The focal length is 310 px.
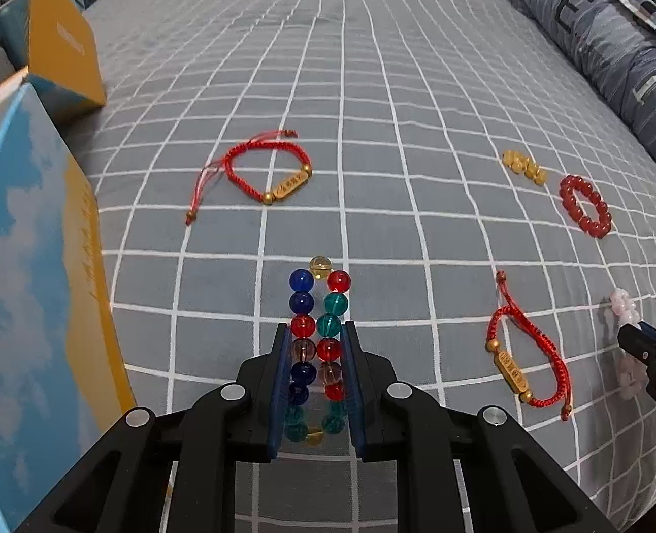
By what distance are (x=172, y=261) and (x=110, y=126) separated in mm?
207

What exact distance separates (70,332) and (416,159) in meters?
0.257

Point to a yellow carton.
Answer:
(64, 49)

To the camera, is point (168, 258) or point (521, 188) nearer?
point (168, 258)

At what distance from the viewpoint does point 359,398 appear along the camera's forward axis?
3.04 inches

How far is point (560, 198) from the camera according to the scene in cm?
23.4

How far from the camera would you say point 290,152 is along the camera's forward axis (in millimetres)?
228

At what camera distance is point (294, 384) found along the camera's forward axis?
0.362ft

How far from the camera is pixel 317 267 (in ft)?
0.433

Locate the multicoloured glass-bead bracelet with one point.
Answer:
[317,328]

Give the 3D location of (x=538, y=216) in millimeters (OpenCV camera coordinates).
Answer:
(178, -40, 217)

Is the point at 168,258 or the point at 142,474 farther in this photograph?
the point at 168,258

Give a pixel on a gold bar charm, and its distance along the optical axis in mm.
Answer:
[512,372], 152 mm

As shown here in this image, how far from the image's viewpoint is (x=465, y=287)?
18.2cm

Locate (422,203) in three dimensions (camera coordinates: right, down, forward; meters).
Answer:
(0.067, -0.044, 0.210)

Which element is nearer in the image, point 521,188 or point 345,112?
point 521,188

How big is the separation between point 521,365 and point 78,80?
0.425m

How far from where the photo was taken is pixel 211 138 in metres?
0.234

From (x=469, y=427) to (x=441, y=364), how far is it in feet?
0.318

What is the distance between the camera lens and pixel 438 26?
1.537 ft
